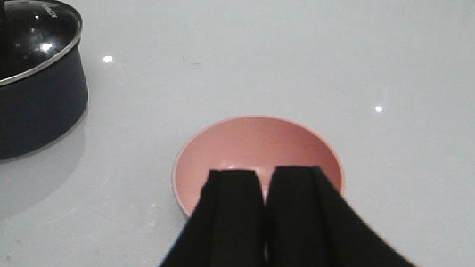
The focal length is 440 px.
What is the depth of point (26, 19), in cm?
46.5
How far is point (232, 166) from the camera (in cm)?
40.0
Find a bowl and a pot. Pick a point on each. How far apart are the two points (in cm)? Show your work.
Bowl: at (258, 144), depth ≈ 40.5 cm
Pot: at (28, 83), depth ≈ 39.3 cm
Gap across the image ≈ 21.2 cm
Depth gap = 40.5 - 39.3 = 1.2 cm
Distance = √(gap across the image² + depth gap²) = √(21.2² + 1.2²) = 21.2 cm
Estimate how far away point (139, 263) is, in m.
0.342
